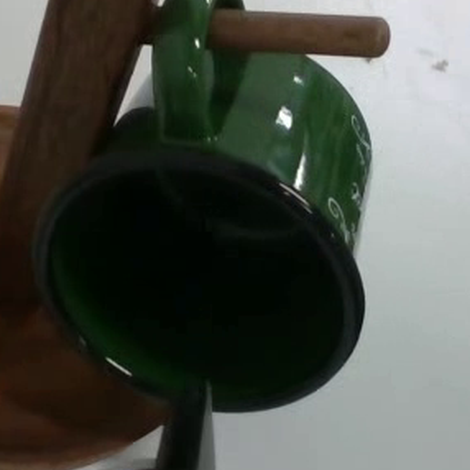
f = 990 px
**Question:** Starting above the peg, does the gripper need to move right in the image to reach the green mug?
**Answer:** no

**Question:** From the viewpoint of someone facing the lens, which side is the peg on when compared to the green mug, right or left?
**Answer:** left

